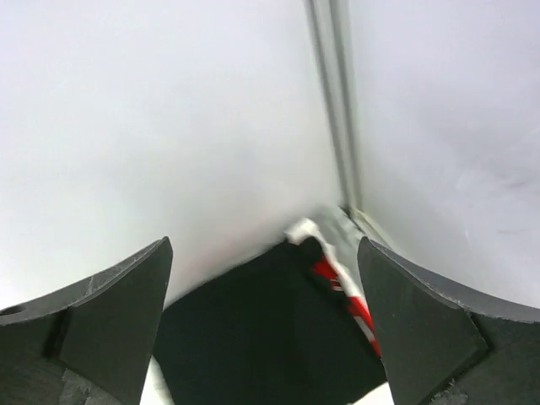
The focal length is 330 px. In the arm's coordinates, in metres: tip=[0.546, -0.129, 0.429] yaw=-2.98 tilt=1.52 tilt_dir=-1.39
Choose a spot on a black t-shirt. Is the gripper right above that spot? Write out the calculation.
Black t-shirt: at (261, 337)
Going straight down, the gripper lands at: (352, 377)
Offset right in the picture: about -0.116 m
Offset up in the picture: about 0.054 m
Picture right, in the arm's axes = (cos(yaw), sin(yaw)) = (cos(-2.98), sin(-2.98)) = (-0.987, -0.161)
Picture up, in the arm's axes = (-sin(yaw), cos(yaw)) = (0.161, -0.987)
Move = offset right * picture right + offset up * picture up = -0.116 * (-0.987, -0.161) + 0.054 * (0.161, -0.987) = (0.123, -0.035) m
Goal = tip + move = (0.546, -0.129) + (0.123, -0.035) = (0.669, -0.164) m
Length of the move = sqrt(0.123^2 + (-0.035)^2) = 0.128 m
Lined up (within 0.02 m)? 0.128 >= 0.02, so no
